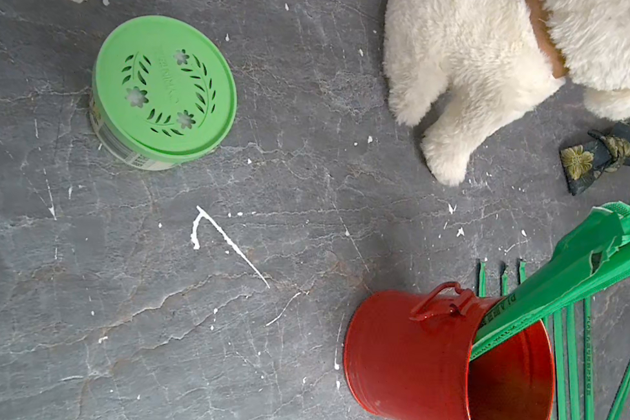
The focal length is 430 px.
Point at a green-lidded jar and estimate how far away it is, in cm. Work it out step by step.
Location: (163, 83)
Edge pixels: (92, 88), (236, 99)
Size in the image = √((236 − 92)² + (99 − 88)²) = 144 px
Real size ≈ 6.8 cm
Distance = focal length × real size / size in the image = 430 × 6.8 / 144 = 20.3 cm
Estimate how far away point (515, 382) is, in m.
0.30
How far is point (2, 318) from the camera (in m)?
0.21
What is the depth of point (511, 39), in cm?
31.2
